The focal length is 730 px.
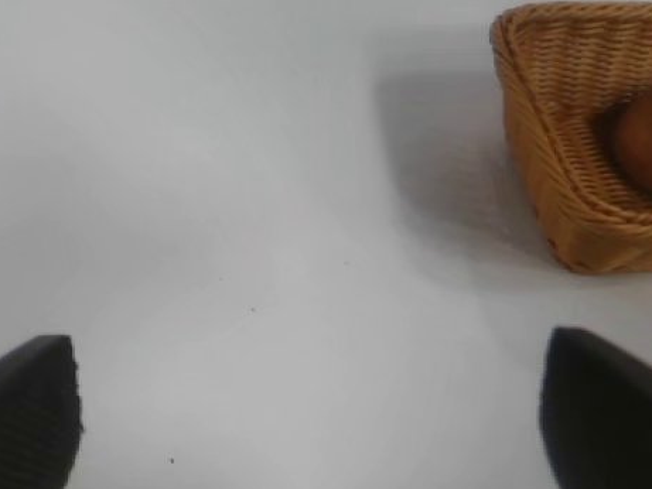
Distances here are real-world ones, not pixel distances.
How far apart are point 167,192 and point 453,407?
0.22 meters

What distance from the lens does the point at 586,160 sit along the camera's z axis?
503mm

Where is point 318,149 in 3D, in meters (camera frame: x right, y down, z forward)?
(-0.005, -0.065, 0.494)

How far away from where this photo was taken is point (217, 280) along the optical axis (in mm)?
420

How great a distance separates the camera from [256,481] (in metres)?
0.35

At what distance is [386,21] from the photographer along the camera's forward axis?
595mm

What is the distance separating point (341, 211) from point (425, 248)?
5.7cm

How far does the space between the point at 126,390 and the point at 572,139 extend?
34.2 cm

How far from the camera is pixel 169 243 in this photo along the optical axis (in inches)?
17.10

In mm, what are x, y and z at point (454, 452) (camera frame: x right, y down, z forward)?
(64, 103, 365)

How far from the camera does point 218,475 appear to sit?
0.35 m

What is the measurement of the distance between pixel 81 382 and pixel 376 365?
0.503 feet

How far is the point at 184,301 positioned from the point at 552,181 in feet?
0.70

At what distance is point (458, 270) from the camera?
0.44 metres

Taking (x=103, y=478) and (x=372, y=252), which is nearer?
(x=103, y=478)

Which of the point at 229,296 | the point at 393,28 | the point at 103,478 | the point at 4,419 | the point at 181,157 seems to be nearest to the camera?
the point at 4,419

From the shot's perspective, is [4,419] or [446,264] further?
[446,264]

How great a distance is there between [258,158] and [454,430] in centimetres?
21.7

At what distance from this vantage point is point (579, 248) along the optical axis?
16.20 inches

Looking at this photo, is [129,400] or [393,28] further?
[393,28]

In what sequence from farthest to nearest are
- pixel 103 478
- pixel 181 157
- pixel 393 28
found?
pixel 393 28, pixel 181 157, pixel 103 478

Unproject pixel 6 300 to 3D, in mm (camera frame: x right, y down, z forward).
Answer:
(-176, 31, 403)

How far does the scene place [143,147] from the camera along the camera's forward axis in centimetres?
48.3
